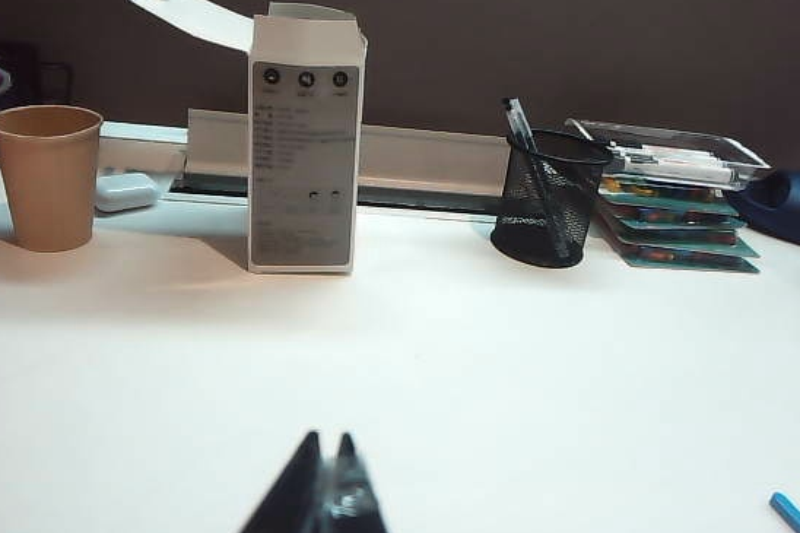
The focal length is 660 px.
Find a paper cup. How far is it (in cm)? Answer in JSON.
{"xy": [45, 175], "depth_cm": 46.7}
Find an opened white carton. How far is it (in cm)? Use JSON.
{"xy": [302, 142], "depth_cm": 46.4}
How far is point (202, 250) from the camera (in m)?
0.524
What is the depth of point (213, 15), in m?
0.492
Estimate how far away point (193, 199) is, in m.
0.611
